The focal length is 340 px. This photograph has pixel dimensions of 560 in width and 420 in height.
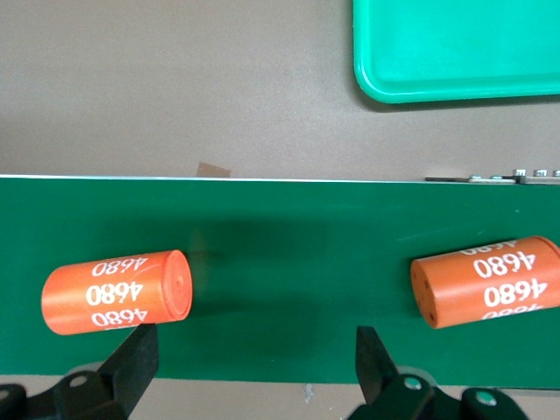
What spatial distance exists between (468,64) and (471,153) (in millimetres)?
75

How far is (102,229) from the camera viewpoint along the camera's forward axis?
0.781 feet

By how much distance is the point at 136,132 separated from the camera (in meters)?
0.300

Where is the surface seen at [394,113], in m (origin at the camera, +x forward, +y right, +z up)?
(0.292, 0.097, 0.085)

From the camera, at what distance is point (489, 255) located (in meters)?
0.213

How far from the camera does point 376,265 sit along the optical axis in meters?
0.238

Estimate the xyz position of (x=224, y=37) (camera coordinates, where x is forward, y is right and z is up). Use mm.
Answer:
(288, -49, 149)

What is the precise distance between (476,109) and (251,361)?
0.912ft

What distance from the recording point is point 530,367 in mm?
246

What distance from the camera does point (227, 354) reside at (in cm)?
24.7

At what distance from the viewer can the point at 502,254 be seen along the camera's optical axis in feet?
0.697

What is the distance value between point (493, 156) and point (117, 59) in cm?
33.9

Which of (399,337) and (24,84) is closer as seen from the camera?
(399,337)

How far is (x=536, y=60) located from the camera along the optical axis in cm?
28.3

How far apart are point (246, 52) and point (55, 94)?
173 millimetres

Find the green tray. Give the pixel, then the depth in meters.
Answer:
(456, 53), 0.284 meters

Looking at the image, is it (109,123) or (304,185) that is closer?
(304,185)

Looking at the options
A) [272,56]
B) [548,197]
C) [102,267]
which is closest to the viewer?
[102,267]

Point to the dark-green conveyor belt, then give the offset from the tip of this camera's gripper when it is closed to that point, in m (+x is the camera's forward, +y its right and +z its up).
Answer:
[289, 253], offset (0.074, 0.016, 0.030)
